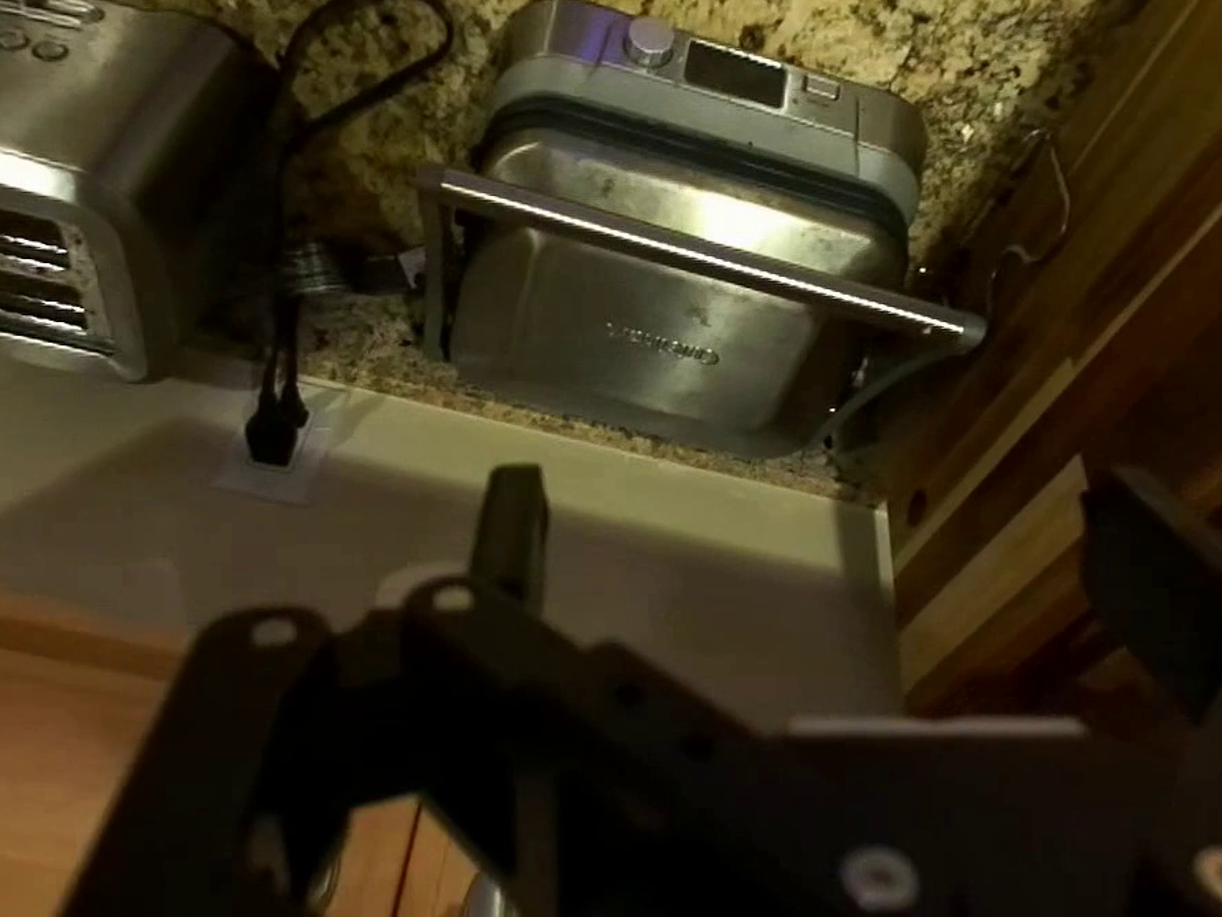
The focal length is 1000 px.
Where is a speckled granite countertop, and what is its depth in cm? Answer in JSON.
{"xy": [984, 13], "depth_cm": 64.4}
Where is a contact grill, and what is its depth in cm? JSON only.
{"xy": [666, 329], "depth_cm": 67.0}
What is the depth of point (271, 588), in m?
0.703
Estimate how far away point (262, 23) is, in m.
0.699
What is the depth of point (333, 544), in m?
0.735
